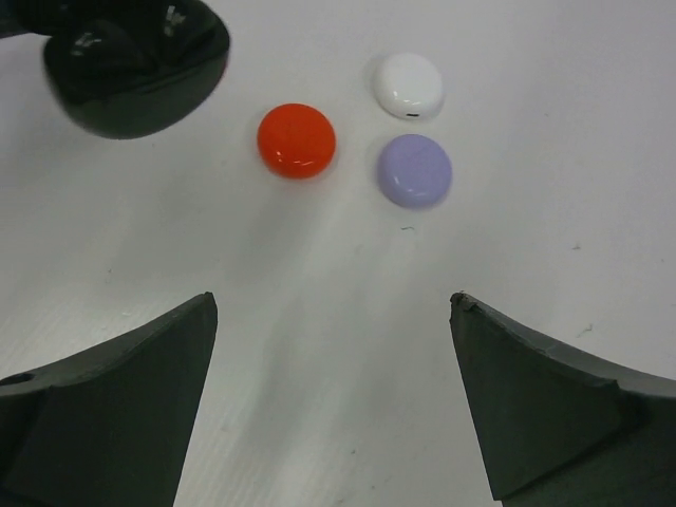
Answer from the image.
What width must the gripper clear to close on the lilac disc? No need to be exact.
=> Approximately 0.05 meters
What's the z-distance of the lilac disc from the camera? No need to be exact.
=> Approximately 0.26 meters
